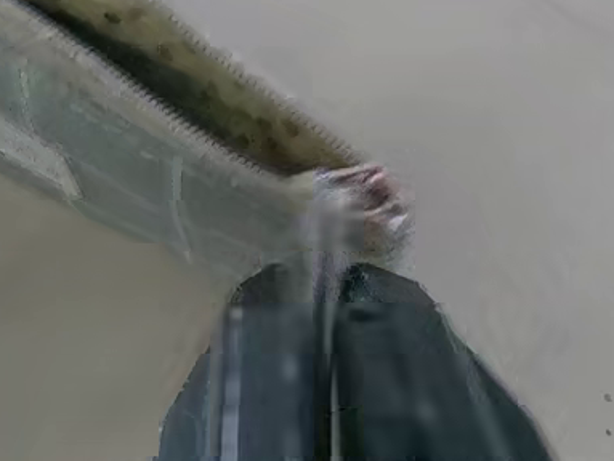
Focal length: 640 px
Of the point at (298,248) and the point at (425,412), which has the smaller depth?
the point at (425,412)
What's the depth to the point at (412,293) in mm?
about 81 mm
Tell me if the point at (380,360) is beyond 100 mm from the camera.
no
